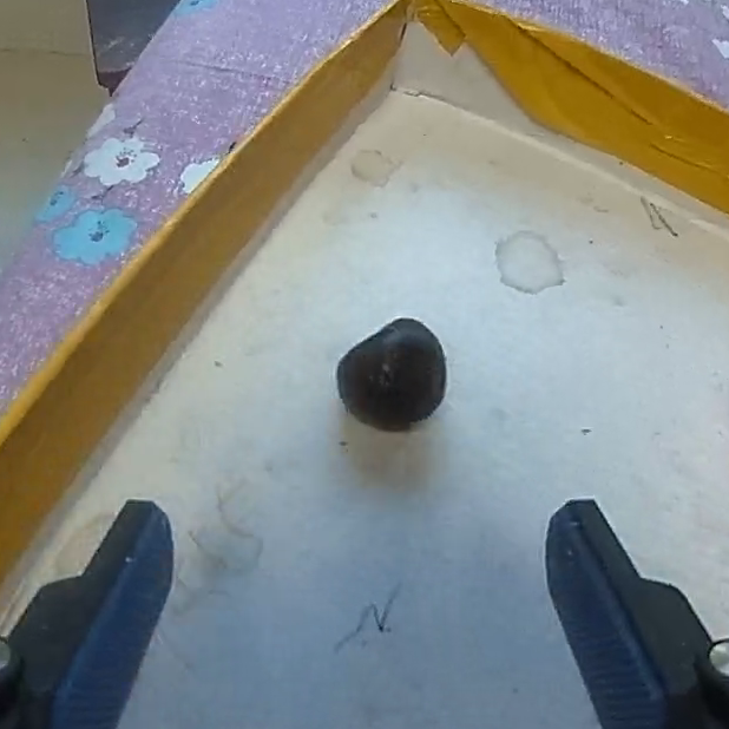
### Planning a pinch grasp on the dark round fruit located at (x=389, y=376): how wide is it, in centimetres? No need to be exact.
approximately 3 centimetres

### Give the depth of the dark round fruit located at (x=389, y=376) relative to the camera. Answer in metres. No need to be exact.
approximately 0.17 metres

